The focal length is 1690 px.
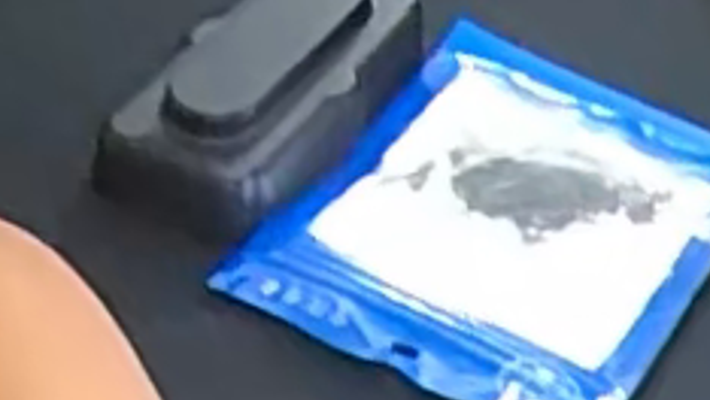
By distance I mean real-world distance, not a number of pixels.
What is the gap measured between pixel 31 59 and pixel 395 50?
0.362m

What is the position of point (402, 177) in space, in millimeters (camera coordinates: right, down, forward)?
(12, -6, 449)

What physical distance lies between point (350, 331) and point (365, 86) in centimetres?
9.0

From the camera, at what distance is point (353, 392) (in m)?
0.380

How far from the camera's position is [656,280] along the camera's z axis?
1.418ft

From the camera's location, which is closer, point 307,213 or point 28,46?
point 307,213

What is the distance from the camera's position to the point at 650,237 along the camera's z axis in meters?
0.442

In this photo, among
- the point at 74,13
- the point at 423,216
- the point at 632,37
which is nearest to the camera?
the point at 423,216

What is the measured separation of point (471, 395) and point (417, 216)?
6.9cm

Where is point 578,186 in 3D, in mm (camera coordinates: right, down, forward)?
(60, -4, 457)

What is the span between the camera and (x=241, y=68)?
43.3cm

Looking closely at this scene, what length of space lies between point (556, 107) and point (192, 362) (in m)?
0.151

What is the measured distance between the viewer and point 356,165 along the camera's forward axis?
452 mm

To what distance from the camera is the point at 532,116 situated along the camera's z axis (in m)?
0.477

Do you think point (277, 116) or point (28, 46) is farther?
point (28, 46)

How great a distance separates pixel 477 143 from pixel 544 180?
0.022m

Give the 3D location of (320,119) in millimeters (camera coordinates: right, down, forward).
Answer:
(-9, -21, 446)

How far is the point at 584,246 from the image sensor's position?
43.7 cm

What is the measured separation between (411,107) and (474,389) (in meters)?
0.113

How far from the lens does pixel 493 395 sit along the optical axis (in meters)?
0.384

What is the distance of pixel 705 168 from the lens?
0.465 meters

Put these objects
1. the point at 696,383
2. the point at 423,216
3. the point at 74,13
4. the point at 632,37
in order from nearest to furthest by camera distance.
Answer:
the point at 696,383
the point at 423,216
the point at 632,37
the point at 74,13
